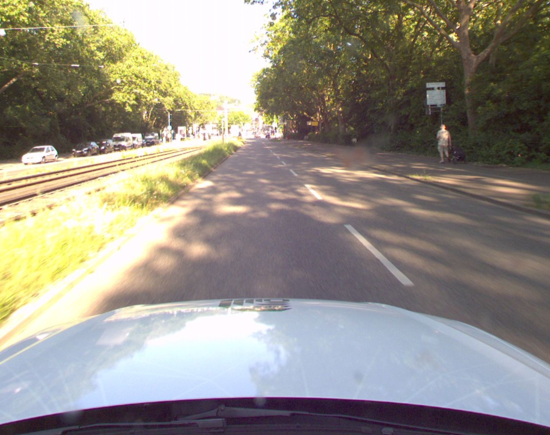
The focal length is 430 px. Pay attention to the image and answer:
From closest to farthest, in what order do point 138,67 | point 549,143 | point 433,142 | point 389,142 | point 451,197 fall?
1. point 451,197
2. point 549,143
3. point 433,142
4. point 389,142
5. point 138,67

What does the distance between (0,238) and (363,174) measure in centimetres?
1286

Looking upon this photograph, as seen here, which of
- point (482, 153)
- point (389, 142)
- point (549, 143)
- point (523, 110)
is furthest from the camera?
point (389, 142)

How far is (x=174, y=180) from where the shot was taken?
12.3 metres

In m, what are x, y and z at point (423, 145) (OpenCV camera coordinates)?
(8.36, -4.09, 24.85)

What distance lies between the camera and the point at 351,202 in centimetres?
976

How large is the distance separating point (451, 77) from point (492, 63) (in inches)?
131

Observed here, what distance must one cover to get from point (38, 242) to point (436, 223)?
598cm

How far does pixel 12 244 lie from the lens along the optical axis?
15.8 feet

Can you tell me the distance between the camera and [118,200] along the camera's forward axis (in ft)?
26.0

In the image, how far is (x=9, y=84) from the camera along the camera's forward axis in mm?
36777

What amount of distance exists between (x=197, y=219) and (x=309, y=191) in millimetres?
4319

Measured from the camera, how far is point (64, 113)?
176ft

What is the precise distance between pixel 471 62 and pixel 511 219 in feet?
47.6

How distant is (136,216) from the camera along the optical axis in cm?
760

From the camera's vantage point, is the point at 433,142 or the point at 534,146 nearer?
the point at 534,146

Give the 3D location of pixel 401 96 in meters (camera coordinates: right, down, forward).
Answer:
(7.91, -7.57, 26.93)

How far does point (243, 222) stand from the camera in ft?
25.2

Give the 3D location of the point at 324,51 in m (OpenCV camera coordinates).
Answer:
(4.92, -16.10, 40.95)

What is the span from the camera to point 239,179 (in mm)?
14696

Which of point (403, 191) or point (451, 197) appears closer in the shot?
point (451, 197)

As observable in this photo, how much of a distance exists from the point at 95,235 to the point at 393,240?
4.17 metres

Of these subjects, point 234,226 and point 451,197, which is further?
point 451,197
